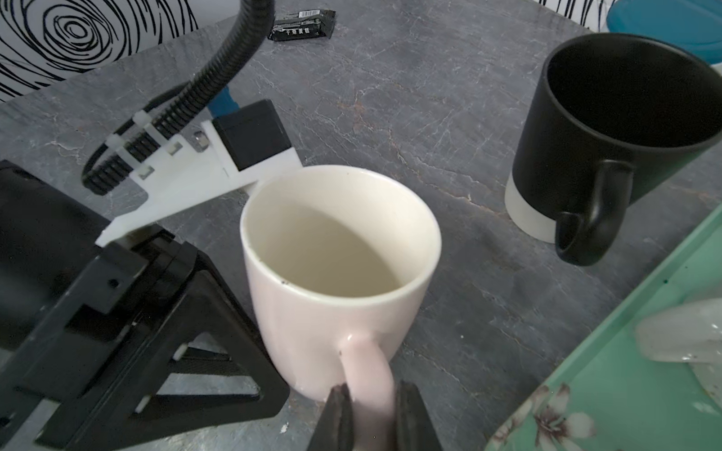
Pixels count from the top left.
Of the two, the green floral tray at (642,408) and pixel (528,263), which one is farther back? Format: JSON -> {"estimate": "pixel (528,263)"}
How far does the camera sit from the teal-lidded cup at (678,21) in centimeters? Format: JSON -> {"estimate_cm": 20}
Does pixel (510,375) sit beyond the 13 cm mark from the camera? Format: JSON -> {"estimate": true}
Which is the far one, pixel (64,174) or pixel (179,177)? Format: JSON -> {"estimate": "pixel (64,174)"}
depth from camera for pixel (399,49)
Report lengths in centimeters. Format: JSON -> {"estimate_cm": 36}
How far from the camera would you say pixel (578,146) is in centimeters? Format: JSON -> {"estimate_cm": 15}
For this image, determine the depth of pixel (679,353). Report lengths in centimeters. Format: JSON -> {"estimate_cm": 15}
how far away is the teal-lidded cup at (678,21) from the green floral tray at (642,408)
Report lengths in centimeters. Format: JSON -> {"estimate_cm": 24}
